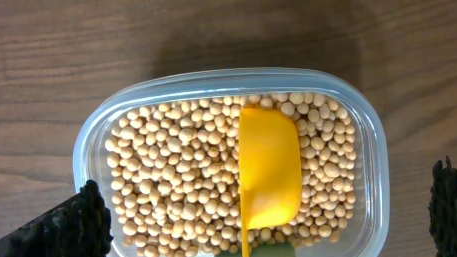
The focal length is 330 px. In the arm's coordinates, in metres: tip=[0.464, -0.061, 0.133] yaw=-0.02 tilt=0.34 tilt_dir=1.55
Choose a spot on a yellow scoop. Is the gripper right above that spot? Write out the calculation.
Yellow scoop: at (269, 146)
Spot straight below the gripper: (259, 147)
Offset right in the picture ≈ 0.005 m
Offset up in the picture ≈ 0.000 m
Picture right, in the arm's axes = (cos(yaw), sin(yaw)) = (cos(-0.02), sin(-0.02)) = (1.000, -0.020)
Picture up, in the arm's axes = (-sin(yaw), cos(yaw)) = (0.020, 1.000)
Move = offset right * picture right + offset up * picture up = 0.005 * (1.000, -0.020) + 0.000 * (0.020, 1.000) = (0.005, 0.000) m
Target = tip + move = (0.464, -0.061) + (0.005, 0.000) = (0.469, -0.061) m
Distance to move = sqrt(0.005^2 + 0.000^2) = 0.005 m
Lined up (within 0.02 m)? 0.005 < 0.02, so yes
